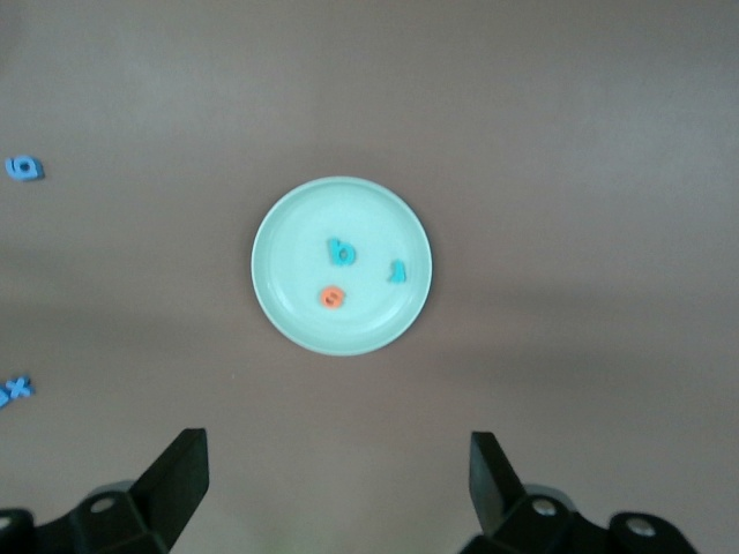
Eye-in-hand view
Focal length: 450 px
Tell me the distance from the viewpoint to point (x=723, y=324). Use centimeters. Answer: 53.0 cm
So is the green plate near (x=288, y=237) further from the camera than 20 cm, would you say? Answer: yes
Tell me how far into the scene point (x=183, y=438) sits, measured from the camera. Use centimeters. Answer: 14.0 cm
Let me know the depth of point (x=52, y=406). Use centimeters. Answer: 55.9 cm
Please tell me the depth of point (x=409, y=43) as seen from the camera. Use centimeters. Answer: 46.3 cm
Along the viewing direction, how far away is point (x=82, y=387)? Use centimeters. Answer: 55.2 cm
